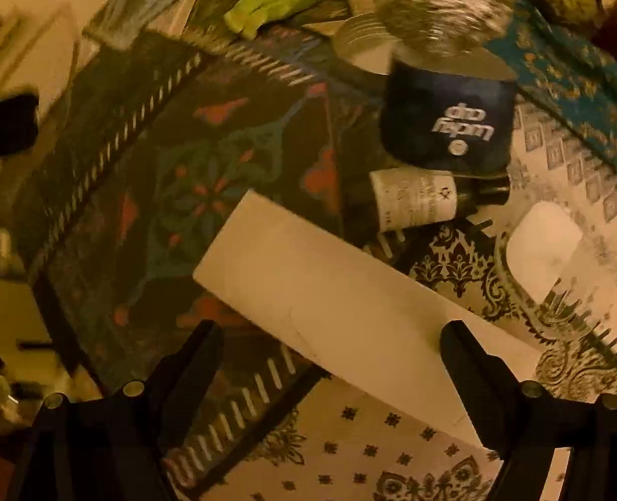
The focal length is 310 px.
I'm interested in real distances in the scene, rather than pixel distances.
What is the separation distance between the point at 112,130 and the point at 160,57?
8.1 cm

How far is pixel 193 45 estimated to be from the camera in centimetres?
21.2

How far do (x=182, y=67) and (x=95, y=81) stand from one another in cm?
13.4

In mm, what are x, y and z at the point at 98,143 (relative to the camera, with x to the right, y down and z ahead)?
(-178, -88, 204)

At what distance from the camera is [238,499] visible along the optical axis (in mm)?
125

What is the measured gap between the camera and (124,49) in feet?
0.789

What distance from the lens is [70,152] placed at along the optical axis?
0.210 metres

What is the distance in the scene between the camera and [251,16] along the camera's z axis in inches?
8.18

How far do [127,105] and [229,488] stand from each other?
0.285 meters

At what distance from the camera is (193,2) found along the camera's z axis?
0.786 ft

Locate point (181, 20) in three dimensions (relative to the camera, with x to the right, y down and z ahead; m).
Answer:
(-0.136, -0.233, 0.231)

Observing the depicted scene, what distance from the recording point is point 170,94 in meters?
0.199

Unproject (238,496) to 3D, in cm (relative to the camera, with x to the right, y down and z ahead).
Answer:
(-4.1, 13.4, 12.6)

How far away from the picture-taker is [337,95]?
173 millimetres

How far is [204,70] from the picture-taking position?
19.9cm

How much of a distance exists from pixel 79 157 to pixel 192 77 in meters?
0.122

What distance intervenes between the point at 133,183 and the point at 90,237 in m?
0.053

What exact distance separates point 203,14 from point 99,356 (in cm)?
31.0
